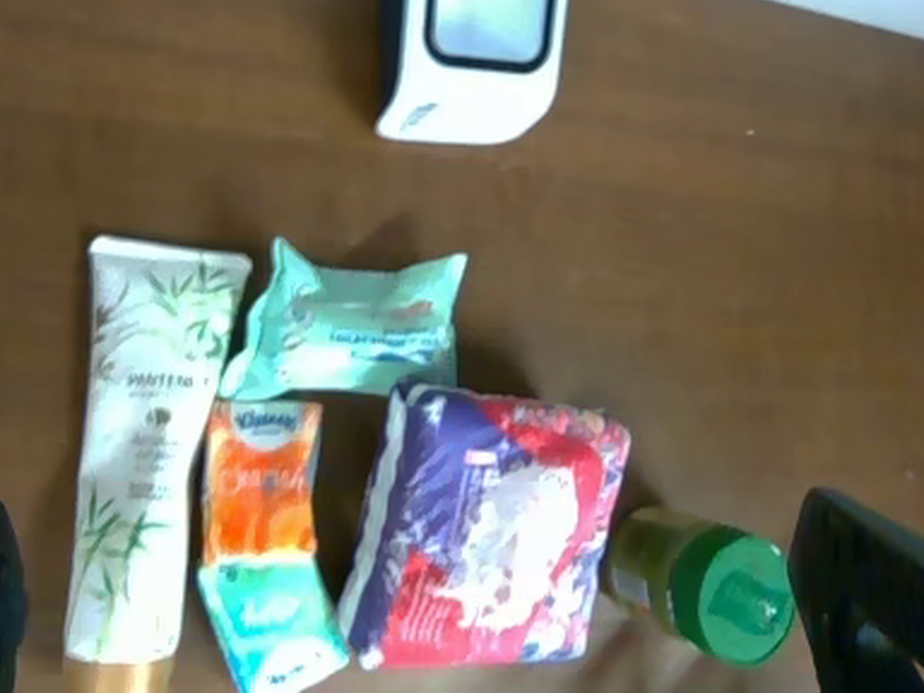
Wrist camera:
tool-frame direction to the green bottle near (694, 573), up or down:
down
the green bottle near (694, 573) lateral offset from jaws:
14.6 centimeters right
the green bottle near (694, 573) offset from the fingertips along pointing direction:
21.8 centimeters
